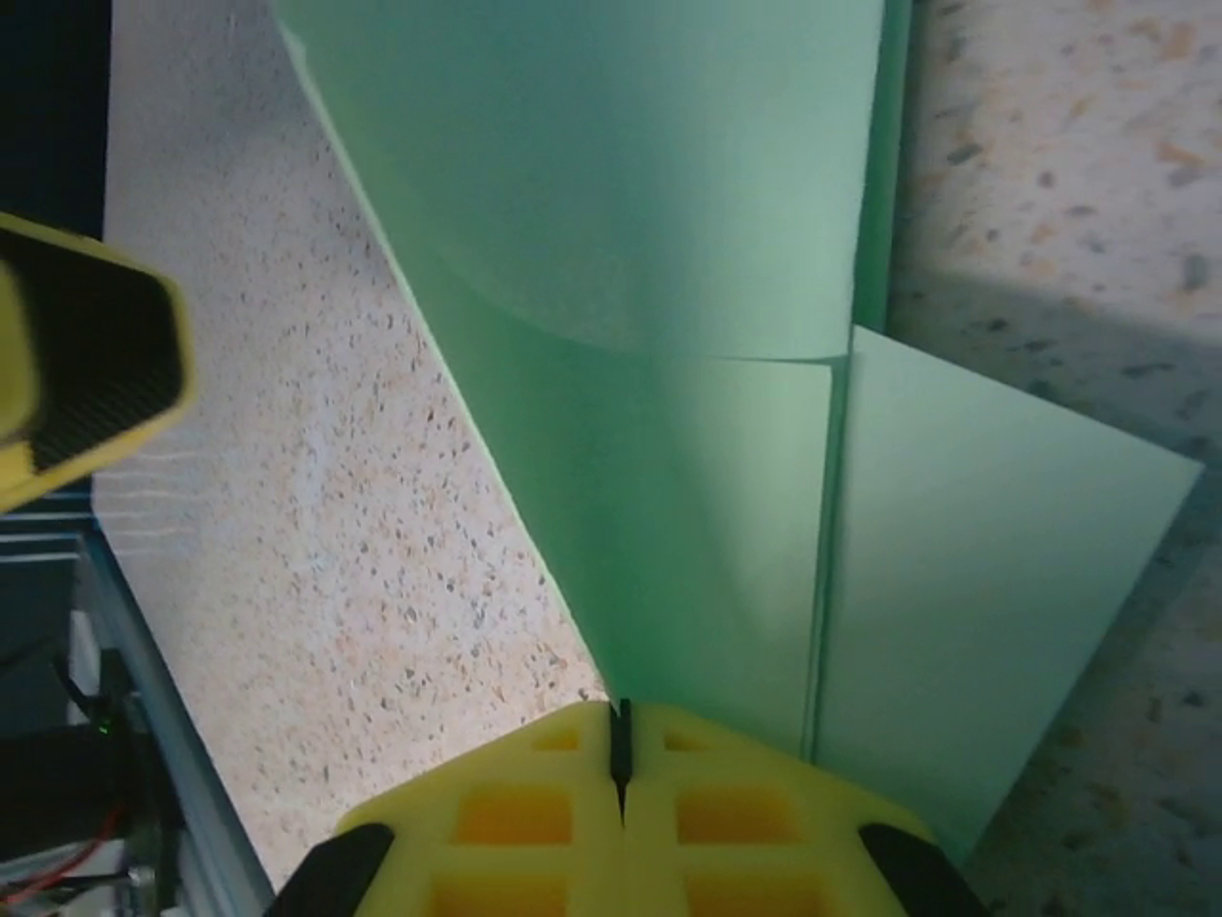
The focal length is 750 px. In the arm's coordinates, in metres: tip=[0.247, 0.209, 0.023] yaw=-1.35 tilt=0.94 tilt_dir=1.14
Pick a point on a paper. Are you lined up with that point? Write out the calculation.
Paper: pixel (1003, 516)
Going straight down, the gripper lands at: (689, 724)
Offset right in the picture ≈ 0.041 m
Offset up in the picture ≈ 0.028 m
Picture right, in the arm's axes = (cos(yaw), sin(yaw)) = (cos(-1.35), sin(-1.35)) = (0.219, -0.976)
Picture up, in the arm's axes = (-sin(yaw), cos(yaw)) = (0.976, 0.219)
Move = offset right × picture right + offset up × picture up = 0.041 × (0.219, -0.976) + 0.028 × (0.976, 0.219) = (0.036, -0.034) m
Goal = tip + move = (0.247, 0.209) + (0.036, -0.034) = (0.283, 0.175) m
Length of the move = √(0.036² + (-0.034)²) = 0.050 m
Lined up (within 0.02 m)? 0.050 ≥ 0.02, so no
